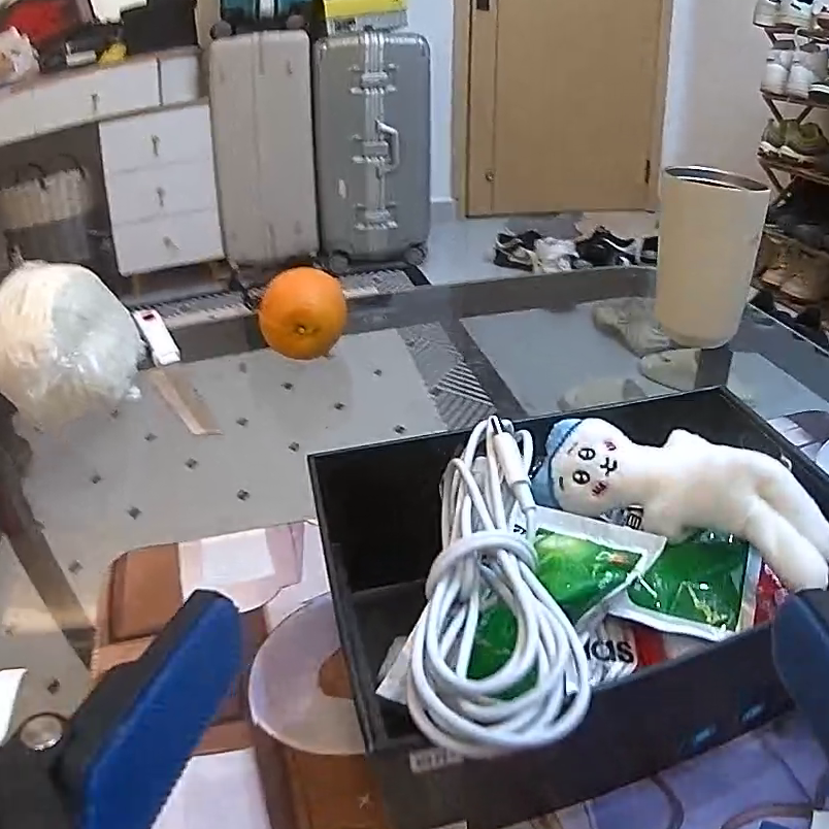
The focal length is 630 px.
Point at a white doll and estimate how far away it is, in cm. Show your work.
Position in the image: (699, 488)
Edges: (675, 540), (710, 443)
Size in the image = √((710 − 675)² + (540 − 443)²) = 103 px
Real size ≈ 3.5 cm
Depth = focal length × real size ÷ size in the image = 630 × 3.5 ÷ 103 = 21.4 cm
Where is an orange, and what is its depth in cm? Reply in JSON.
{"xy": [304, 312], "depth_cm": 40.6}
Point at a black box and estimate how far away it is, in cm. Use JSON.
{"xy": [617, 756], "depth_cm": 15.9}
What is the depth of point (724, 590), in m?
0.20
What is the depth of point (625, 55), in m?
2.27
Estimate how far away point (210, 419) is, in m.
0.37
